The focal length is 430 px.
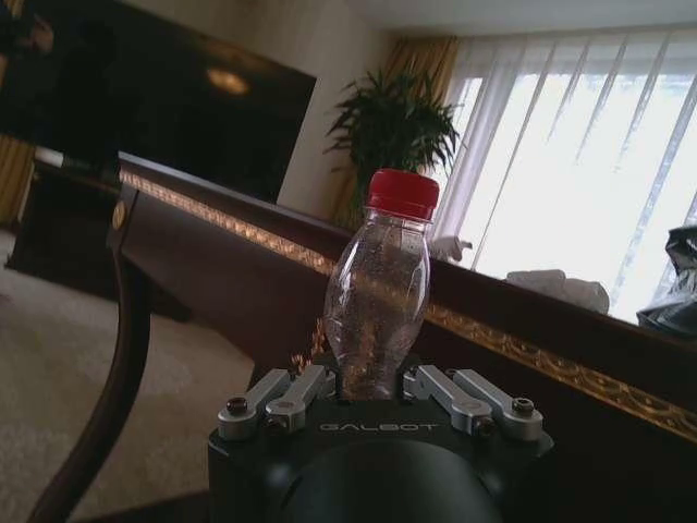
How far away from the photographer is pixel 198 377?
1.849 metres

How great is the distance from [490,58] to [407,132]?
3.611ft

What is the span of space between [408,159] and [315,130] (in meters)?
0.902

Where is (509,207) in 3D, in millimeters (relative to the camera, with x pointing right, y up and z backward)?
(986, 341, -2549)

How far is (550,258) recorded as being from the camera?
234.8 centimetres

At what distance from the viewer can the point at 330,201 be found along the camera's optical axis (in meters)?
3.235

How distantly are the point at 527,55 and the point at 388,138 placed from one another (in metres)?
1.201

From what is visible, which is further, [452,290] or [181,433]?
[181,433]

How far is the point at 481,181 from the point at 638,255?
0.967 meters

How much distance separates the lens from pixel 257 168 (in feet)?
8.374

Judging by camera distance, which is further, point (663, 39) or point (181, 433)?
point (663, 39)

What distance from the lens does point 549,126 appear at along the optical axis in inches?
97.73

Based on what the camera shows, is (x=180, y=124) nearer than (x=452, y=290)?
No

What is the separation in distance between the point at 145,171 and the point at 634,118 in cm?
247.0

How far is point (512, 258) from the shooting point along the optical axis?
2.485 meters

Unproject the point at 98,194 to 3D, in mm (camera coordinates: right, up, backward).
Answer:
(-1492, 425, -2570)

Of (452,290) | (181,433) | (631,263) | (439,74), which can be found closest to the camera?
(452,290)

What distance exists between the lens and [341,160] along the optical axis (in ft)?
10.410

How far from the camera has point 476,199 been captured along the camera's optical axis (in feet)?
8.838

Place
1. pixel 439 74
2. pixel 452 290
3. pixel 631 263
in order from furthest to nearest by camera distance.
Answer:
pixel 439 74, pixel 631 263, pixel 452 290

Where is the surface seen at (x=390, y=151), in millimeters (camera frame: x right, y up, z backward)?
(240, 588, -2229)

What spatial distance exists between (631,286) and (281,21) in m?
2.693

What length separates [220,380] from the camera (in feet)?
6.229
